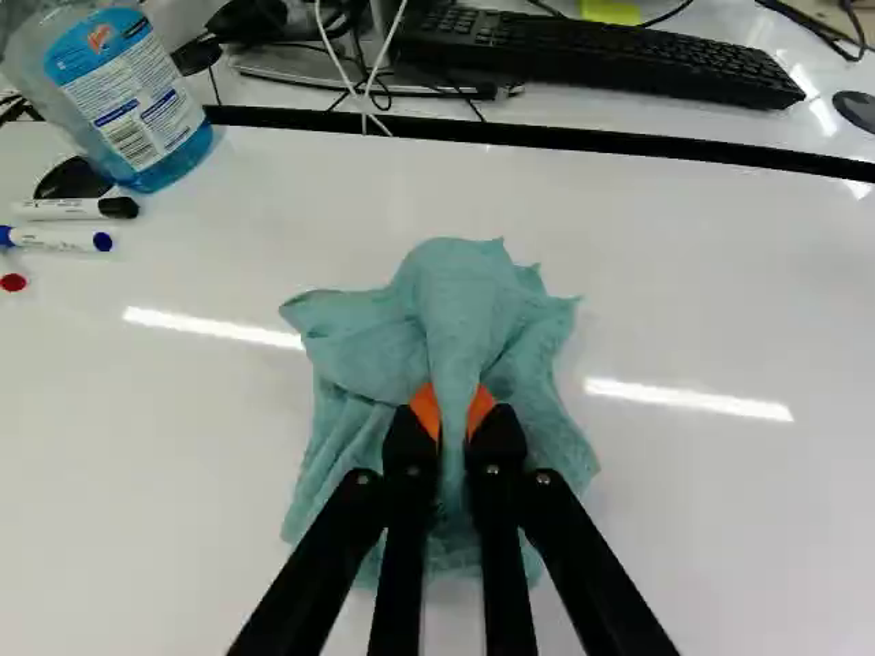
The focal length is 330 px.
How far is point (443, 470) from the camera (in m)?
0.124
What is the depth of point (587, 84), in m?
0.357
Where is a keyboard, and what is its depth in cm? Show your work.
Pixel: (451, 37)
Edges: (398, 31), (791, 80)
Apparent span = √((791 - 398)² + (80 - 31)²) = 396 px
Physical span ≈ 42.9 cm
Depth = focal length · physical span / apparent span = 330 · 42.9 / 396 = 35.8 cm
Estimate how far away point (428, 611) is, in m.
0.164
